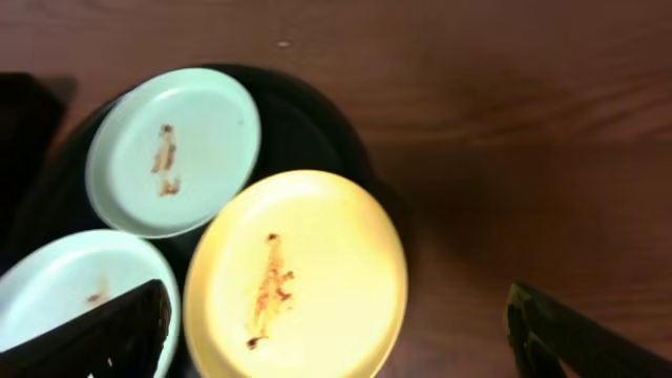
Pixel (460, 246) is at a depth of 11.1 in.
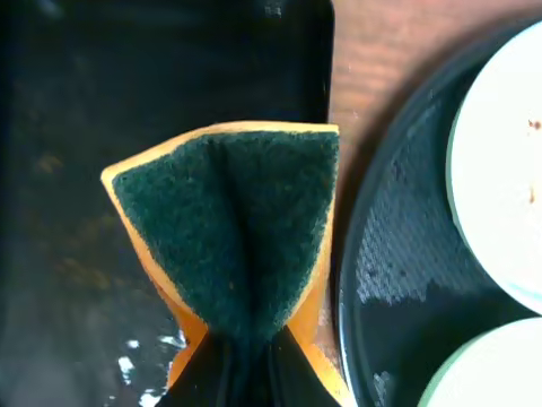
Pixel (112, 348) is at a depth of 8.0 in.
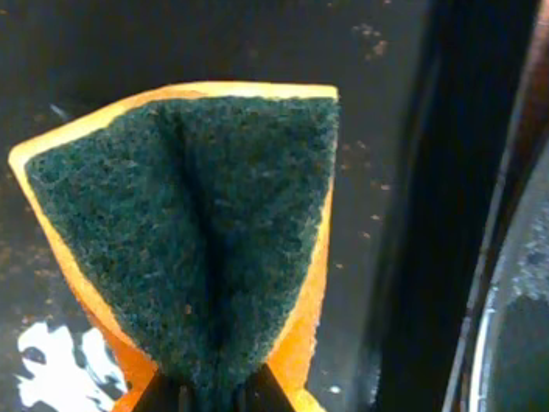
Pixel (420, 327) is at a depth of 6.3 in.
